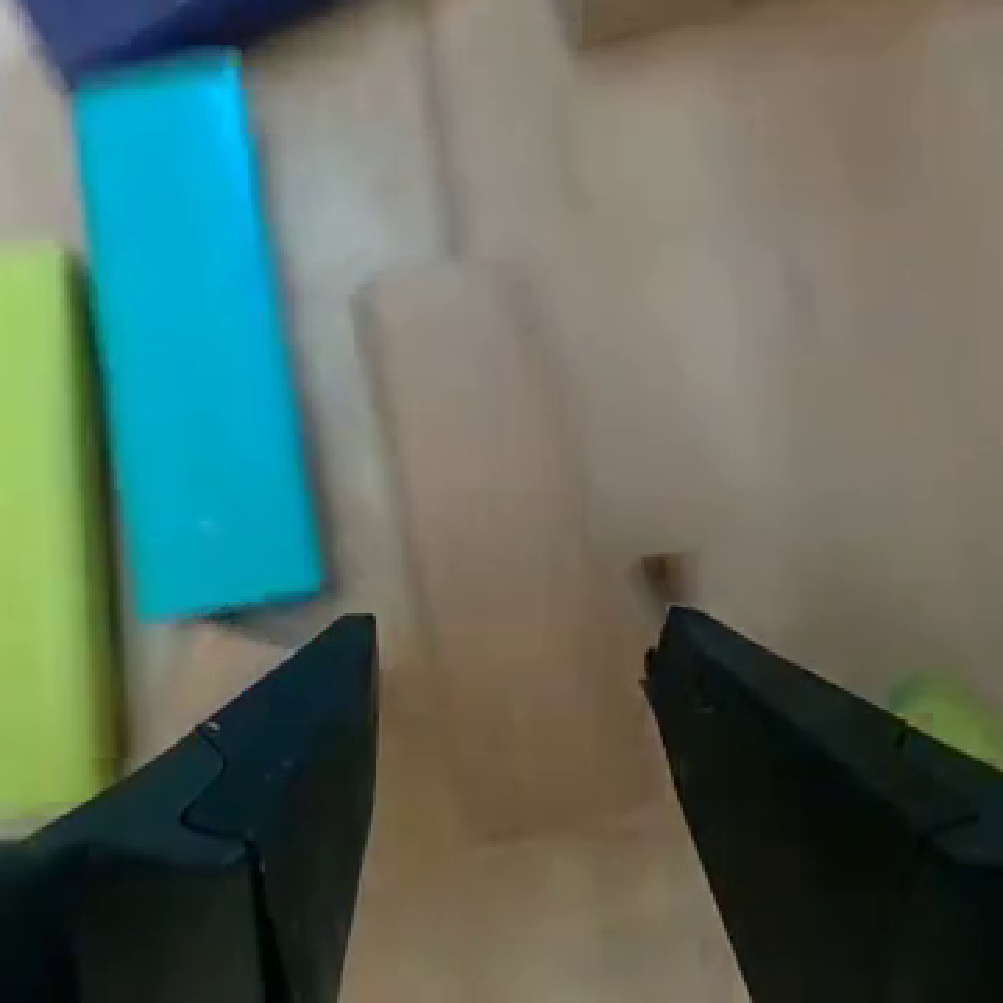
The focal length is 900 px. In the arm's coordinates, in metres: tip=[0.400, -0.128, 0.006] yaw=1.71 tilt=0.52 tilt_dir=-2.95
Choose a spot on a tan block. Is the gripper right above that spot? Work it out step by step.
Tan block: at (472, 502)
Going straight down, the gripper lands at: (522, 653)
Offset right in the picture ≈ -0.007 m
Offset up in the picture ≈ 0.021 m
Picture right, in the arm's axes = (cos(yaw), sin(yaw)) = (cos(1.71), sin(1.71)) = (-0.139, 0.990)
Picture up, in the arm's axes = (-sin(yaw), cos(yaw)) = (-0.990, -0.139)
Move = offset right * picture right + offset up * picture up = -0.007 * (-0.139, 0.990) + 0.021 * (-0.990, -0.139) = (-0.020, -0.010) m
New position = tip + move = (0.400, -0.128) + (-0.020, -0.010) = (0.380, -0.138) m
Length of the move = sqrt((-0.020)^2 + (-0.010)^2) = 0.022 m
Lined up (within 0.02 m)? 0.022 >= 0.02, so no
